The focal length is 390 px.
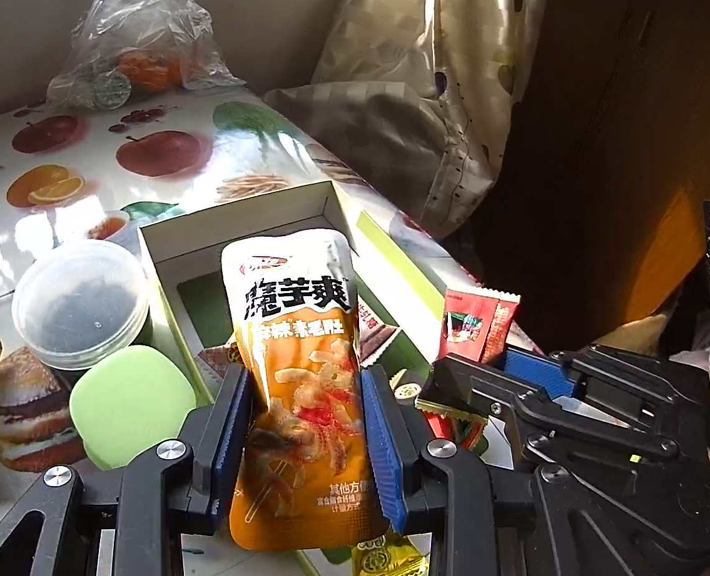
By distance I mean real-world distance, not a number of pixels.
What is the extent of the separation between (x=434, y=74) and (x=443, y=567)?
60.6 centimetres

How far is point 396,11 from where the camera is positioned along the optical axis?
56.8 centimetres

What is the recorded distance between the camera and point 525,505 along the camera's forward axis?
0.222 ft

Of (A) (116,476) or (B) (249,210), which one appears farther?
(B) (249,210)

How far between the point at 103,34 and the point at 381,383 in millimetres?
434

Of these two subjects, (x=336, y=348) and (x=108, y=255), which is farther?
(x=108, y=255)

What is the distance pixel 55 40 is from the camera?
0.31 m

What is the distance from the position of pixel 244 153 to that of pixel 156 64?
181 mm

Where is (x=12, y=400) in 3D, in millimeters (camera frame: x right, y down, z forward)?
(-187, 66, 144)

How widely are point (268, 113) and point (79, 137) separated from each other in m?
0.21

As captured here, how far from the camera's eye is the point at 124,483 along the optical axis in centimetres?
6.0

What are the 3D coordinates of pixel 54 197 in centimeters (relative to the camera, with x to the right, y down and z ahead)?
(-24.7, -7.6, 24.1)

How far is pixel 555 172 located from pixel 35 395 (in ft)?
3.20

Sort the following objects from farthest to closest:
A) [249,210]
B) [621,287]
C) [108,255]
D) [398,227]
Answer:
1. [621,287]
2. [398,227]
3. [249,210]
4. [108,255]

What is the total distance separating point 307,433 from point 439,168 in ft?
1.92

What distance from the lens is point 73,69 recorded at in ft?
0.97

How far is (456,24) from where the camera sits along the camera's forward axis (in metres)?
0.49

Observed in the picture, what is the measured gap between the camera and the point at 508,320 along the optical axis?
0.17 meters

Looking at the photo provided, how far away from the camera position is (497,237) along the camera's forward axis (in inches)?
34.67

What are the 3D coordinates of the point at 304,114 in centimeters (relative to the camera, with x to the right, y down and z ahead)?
(-7.7, -29.0, 59.3)

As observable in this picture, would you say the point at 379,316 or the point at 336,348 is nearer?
the point at 336,348

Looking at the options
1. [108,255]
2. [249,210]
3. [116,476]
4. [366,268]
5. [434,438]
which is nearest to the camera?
[116,476]

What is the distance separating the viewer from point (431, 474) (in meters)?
0.08
